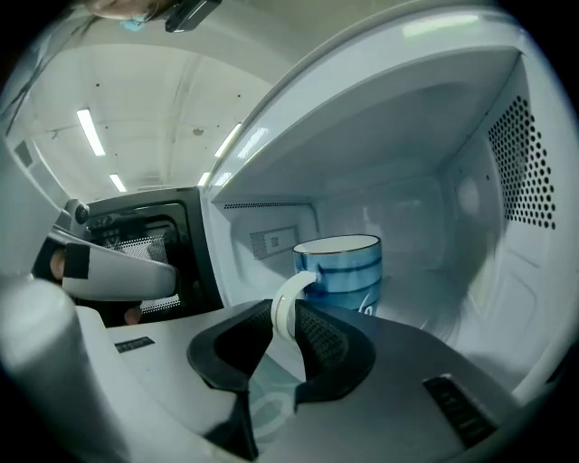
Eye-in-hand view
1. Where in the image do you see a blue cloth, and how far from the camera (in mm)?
I can't answer that: there isn't a blue cloth in the photo.
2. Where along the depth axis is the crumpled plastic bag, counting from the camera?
I don't see the crumpled plastic bag anywhere in the frame.
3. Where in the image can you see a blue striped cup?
(345, 269)
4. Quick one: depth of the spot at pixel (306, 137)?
72 millimetres
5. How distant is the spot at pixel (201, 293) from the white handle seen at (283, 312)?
155 millimetres
